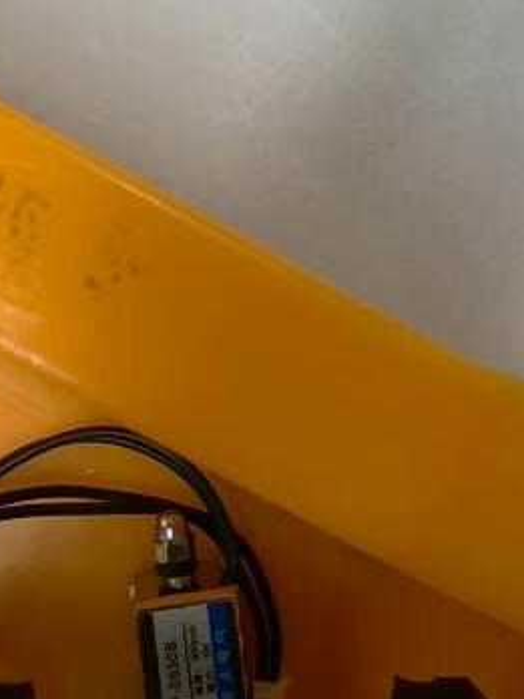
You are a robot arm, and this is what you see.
Estimate the distance from the camera to pixel column 414, row 677. Use cm.
12.5 cm
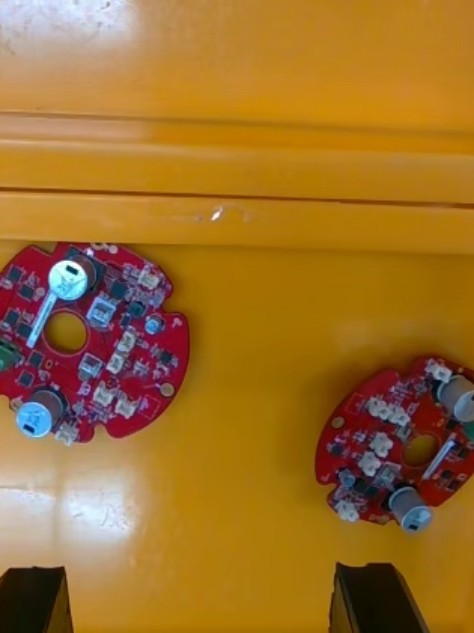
Estimate the distance from the camera to pixel column 233, row 571. Use cm.
31.5 cm
